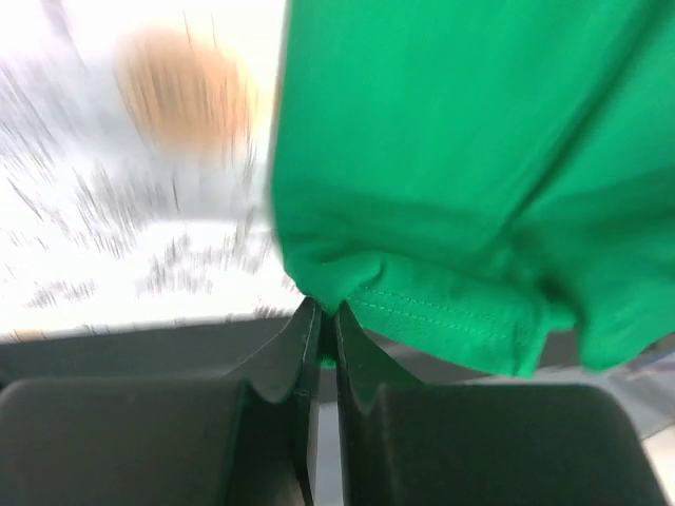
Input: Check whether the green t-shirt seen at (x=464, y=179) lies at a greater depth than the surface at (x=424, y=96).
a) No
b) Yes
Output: b
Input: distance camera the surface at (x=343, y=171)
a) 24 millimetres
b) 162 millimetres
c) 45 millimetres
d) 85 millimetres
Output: b
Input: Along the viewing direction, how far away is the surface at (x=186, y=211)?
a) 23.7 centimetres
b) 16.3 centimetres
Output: b
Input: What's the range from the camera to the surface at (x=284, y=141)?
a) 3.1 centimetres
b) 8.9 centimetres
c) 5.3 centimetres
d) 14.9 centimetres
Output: d
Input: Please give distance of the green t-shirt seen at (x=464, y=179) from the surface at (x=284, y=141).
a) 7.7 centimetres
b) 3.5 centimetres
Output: a
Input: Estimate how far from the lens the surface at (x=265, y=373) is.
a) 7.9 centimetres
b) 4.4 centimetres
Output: a
